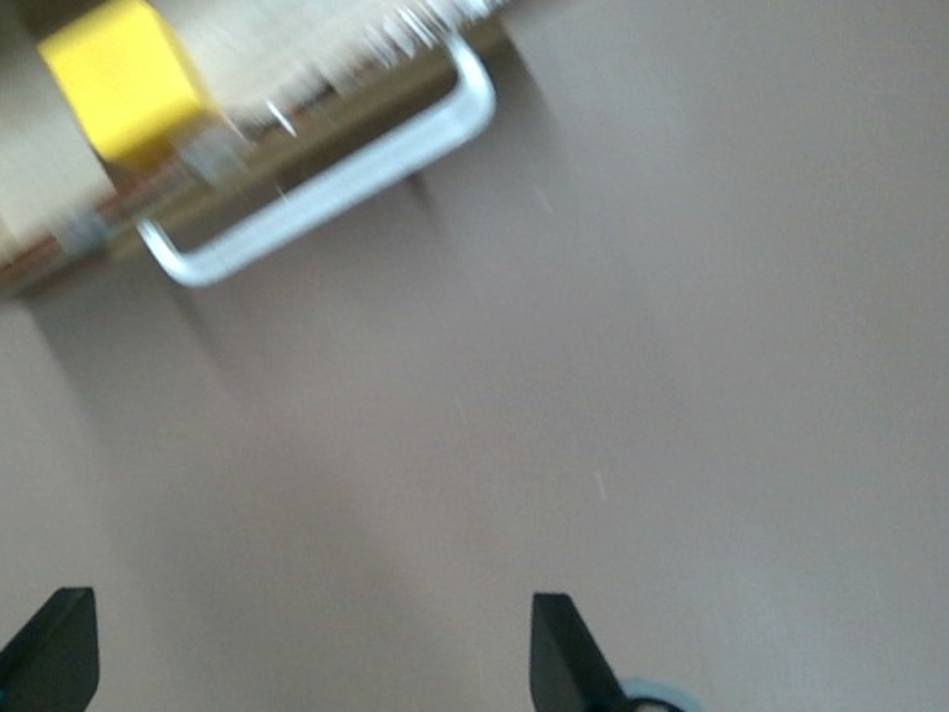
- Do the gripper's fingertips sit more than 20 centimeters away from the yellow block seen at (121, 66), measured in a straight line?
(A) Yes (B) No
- (A) Yes
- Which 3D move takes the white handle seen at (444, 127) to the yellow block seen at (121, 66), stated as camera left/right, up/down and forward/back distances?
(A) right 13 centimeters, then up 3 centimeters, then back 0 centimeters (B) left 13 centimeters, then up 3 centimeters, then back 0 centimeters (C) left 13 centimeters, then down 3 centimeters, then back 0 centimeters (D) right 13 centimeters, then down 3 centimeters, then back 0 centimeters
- (B) left 13 centimeters, then up 3 centimeters, then back 0 centimeters
